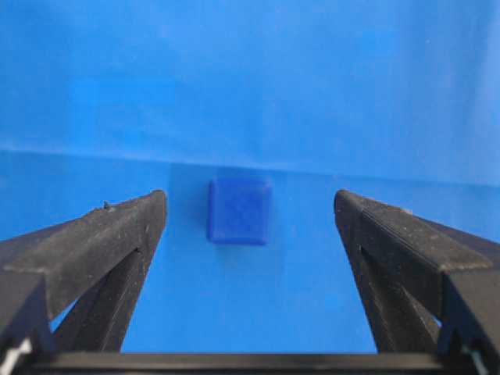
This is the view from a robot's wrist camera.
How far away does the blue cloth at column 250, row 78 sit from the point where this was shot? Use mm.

338 mm

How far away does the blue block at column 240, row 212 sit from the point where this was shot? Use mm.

303 mm

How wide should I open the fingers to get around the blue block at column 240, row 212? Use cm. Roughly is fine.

4 cm

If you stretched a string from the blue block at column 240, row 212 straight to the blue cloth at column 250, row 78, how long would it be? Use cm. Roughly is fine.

10 cm

